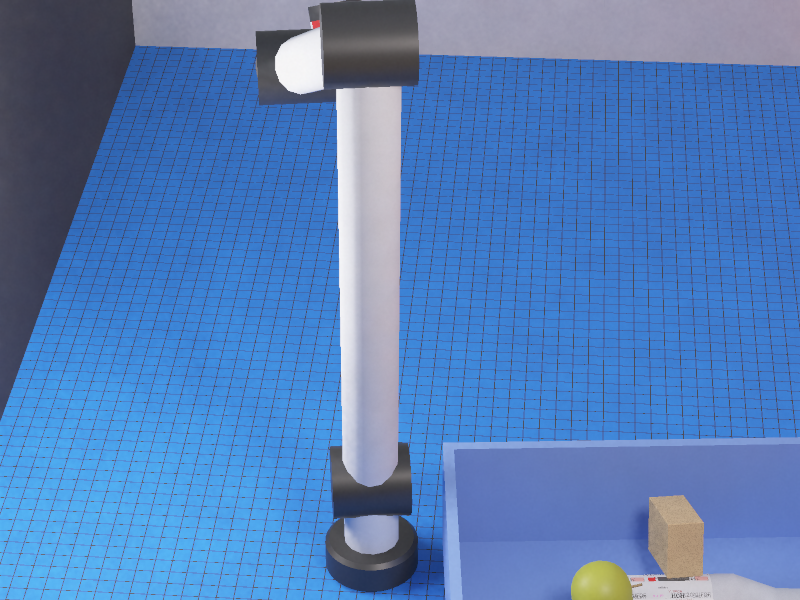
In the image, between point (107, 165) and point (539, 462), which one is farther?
point (107, 165)

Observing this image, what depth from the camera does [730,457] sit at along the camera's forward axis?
2.214m

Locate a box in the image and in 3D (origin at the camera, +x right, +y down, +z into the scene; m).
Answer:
(676, 536), at (0.255, 0.219, 2.123)

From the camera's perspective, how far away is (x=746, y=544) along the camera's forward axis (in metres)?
2.263

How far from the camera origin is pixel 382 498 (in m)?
2.159

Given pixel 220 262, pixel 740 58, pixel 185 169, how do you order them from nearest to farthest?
pixel 220 262 → pixel 185 169 → pixel 740 58

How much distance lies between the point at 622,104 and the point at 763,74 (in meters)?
0.208

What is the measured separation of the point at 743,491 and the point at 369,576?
37.4 cm

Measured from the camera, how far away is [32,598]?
7.251 ft

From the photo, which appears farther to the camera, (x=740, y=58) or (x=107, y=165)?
(x=740, y=58)

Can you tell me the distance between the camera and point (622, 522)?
7.408ft

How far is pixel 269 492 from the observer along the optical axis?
233.9 centimetres

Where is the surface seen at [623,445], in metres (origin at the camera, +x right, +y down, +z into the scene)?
(0.215, 0.140, 2.206)

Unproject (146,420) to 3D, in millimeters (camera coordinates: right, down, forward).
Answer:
(-269, 128, 2440)

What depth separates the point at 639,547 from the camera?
2.261 m

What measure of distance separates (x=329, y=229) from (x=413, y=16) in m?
0.973

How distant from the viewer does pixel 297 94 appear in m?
2.099

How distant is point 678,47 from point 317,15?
88.3 cm
